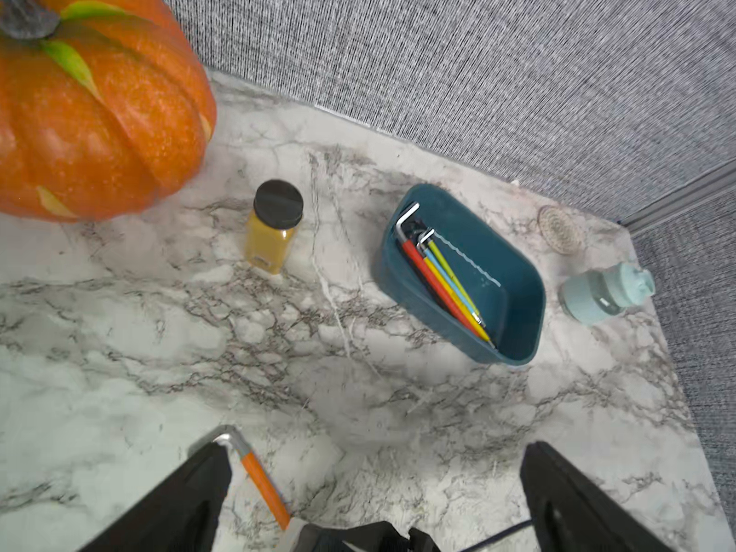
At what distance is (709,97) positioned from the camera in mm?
501

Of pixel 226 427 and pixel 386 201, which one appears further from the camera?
pixel 386 201

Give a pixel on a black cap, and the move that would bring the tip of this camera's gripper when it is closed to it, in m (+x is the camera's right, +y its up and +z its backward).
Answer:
(278,202), offset (-0.079, 0.113, -0.180)

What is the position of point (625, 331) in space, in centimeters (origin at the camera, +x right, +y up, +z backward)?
(49.1, -10.0, -58.4)

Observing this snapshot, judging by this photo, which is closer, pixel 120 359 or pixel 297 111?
pixel 120 359

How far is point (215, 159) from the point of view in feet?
1.24

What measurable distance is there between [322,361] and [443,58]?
0.43 meters

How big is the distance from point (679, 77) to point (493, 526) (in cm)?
66.1

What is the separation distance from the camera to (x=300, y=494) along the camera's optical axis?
0.961ft

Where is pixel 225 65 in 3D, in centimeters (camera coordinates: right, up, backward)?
(-20.2, 28.0, -44.3)

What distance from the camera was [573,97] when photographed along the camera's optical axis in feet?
1.64

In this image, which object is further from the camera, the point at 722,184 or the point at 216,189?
the point at 722,184

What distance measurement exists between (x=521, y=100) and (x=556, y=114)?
0.243 ft

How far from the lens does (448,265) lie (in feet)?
1.48

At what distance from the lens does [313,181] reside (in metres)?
0.42

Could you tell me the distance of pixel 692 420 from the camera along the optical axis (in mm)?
604

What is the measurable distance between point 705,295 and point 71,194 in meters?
0.99

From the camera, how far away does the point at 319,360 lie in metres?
0.34
